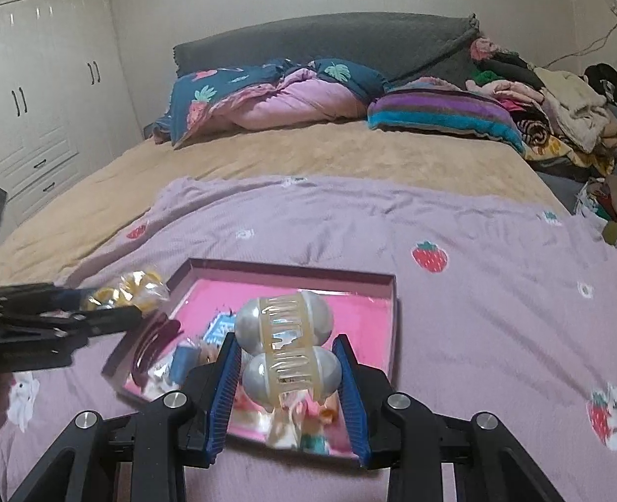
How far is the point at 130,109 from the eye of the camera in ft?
7.567

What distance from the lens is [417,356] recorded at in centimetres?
30.0

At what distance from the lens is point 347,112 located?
1.200 m

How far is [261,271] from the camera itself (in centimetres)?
41.4

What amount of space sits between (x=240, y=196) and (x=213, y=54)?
1.820 metres

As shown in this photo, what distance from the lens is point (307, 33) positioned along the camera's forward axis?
1.620 m

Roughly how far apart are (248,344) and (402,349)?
25.4 cm

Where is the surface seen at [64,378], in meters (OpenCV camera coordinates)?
(-0.328, 0.169, 0.283)

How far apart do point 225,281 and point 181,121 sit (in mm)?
1115

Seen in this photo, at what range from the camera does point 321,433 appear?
242 mm

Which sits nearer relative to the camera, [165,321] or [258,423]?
[258,423]

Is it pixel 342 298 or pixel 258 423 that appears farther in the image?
pixel 342 298

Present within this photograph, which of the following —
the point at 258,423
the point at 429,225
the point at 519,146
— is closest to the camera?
the point at 258,423

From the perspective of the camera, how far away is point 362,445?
0.062 metres

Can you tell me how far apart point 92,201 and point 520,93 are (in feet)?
6.329

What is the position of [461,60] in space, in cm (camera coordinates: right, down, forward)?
(97.1, -119.2, 144.1)

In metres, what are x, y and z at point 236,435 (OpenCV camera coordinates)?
(-0.058, 0.154, 0.216)

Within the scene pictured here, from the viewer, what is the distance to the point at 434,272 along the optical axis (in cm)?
40.5

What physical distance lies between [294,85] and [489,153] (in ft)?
2.747

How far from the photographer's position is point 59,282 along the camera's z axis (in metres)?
0.437

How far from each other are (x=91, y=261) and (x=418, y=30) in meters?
2.031

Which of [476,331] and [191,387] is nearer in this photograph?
[191,387]

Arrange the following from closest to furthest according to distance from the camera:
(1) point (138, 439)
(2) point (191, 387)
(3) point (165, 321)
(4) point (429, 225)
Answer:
(1) point (138, 439) < (2) point (191, 387) < (3) point (165, 321) < (4) point (429, 225)
